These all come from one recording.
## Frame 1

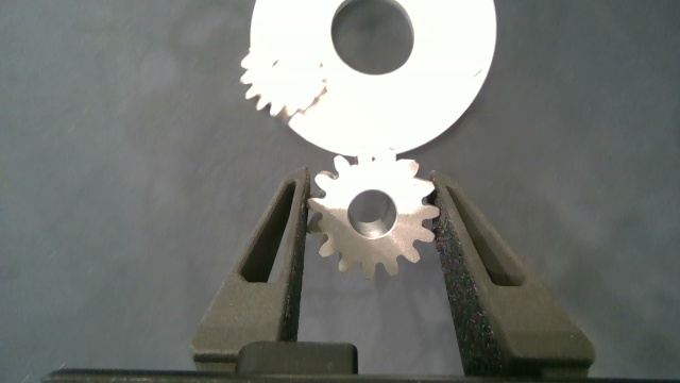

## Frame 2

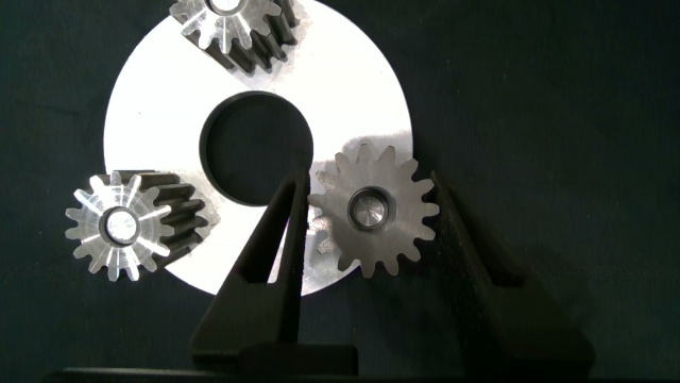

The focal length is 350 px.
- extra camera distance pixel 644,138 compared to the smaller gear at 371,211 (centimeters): 4
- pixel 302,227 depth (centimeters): 10
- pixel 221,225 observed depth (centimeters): 15
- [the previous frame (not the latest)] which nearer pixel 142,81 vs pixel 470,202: pixel 470,202
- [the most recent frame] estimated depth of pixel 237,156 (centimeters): 16
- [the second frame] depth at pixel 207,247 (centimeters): 15
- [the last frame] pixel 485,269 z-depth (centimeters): 8
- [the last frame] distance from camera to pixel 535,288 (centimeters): 8
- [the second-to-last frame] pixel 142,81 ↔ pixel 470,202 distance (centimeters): 20
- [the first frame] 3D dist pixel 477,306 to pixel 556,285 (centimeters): 17
